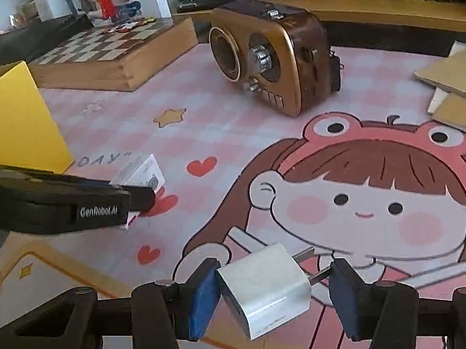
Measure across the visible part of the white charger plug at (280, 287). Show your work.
Physical size ~ 2.8 cm
Endpoints: (260, 250), (295, 316)
Size in pixels = sqrt((295 - 260)**2 + (316 - 250)**2) = 75 px
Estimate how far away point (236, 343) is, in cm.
18.9
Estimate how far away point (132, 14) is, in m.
0.641
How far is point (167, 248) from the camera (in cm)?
24.9
